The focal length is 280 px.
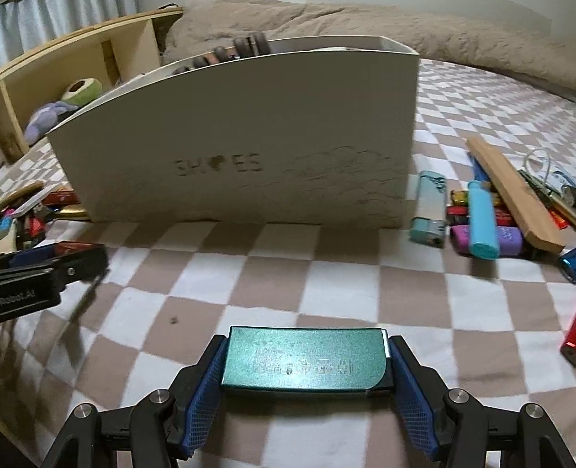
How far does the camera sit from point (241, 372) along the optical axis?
9.7 centimetres

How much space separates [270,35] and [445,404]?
111.0 cm

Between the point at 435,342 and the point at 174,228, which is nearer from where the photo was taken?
the point at 435,342

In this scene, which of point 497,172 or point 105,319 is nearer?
point 105,319

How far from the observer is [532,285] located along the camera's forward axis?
123mm

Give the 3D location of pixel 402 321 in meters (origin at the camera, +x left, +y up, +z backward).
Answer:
(-0.055, -0.041, -0.123)

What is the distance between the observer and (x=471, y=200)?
0.163 m

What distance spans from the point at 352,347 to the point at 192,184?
152 millimetres

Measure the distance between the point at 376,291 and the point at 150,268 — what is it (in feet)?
0.469

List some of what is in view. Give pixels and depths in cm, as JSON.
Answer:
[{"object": "flat green lighter", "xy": [305, 361], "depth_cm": 9.8}]

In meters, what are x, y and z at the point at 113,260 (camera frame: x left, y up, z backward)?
(0.135, -0.016, -0.186)

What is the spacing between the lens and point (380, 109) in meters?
0.131

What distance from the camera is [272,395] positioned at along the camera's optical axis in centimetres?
9.5

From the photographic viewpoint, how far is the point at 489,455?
62 mm

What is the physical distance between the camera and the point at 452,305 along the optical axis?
125 millimetres

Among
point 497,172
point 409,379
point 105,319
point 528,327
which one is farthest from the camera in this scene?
point 497,172

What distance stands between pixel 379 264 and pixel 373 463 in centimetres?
10.6

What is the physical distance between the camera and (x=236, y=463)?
0.266 feet
